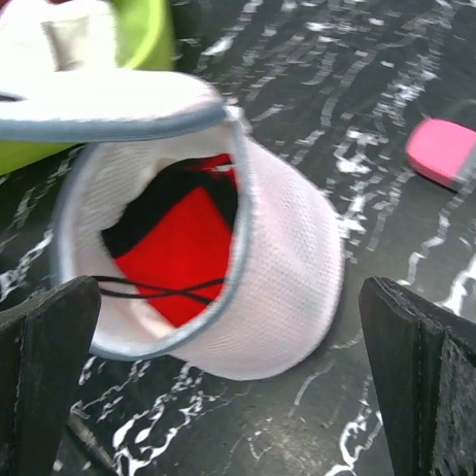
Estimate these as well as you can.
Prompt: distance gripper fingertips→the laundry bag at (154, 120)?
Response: 2.7 in

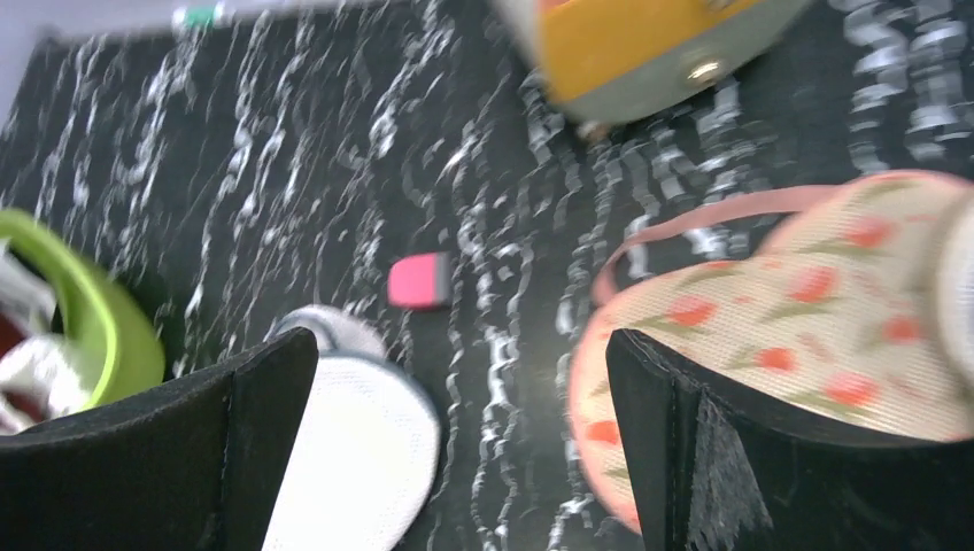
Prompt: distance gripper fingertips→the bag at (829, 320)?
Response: 10.8 in

